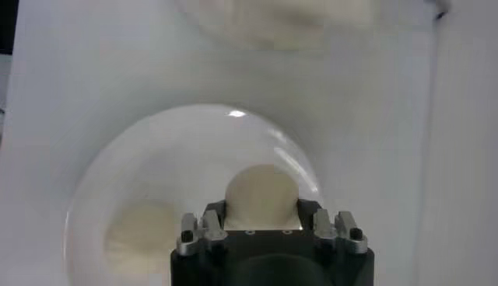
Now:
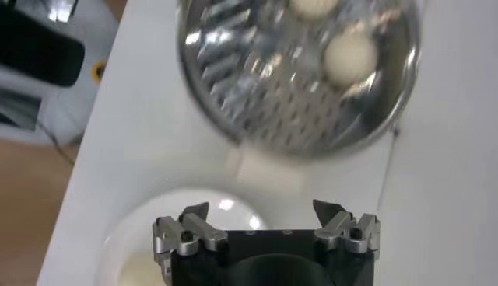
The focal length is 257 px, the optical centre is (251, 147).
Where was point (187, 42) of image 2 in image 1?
out of view
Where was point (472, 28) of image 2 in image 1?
out of view
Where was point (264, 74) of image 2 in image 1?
out of view
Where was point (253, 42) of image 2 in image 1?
out of view
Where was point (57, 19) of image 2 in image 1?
out of view
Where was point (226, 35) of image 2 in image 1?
out of view
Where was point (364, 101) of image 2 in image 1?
out of view
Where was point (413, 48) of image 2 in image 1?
out of view
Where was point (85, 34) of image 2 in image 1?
out of view
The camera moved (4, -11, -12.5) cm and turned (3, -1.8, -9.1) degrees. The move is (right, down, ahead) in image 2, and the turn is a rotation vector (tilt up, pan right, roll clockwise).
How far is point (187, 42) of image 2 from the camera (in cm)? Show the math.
Match in image 1: out of view, so can't triangulate
Depth: about 30.9 cm
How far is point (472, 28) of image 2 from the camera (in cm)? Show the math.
Match in image 1: out of view, so can't triangulate
Depth: about 55.2 cm
